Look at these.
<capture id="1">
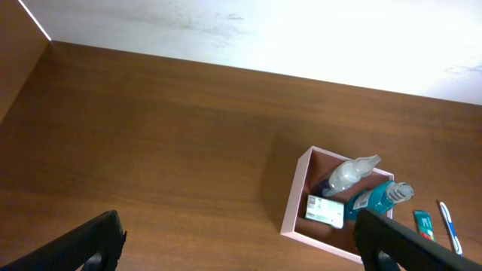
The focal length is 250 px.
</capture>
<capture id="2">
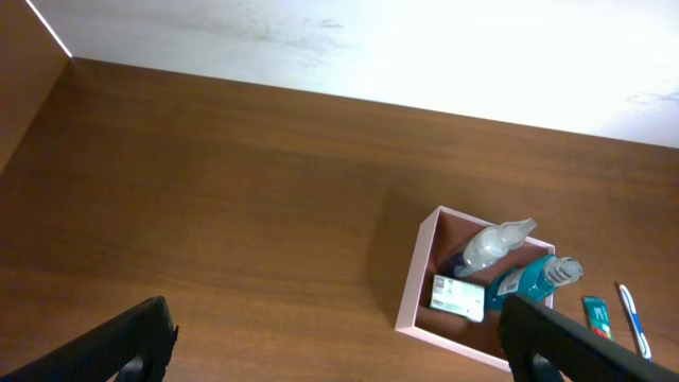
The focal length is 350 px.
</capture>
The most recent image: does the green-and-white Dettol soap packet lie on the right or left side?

right

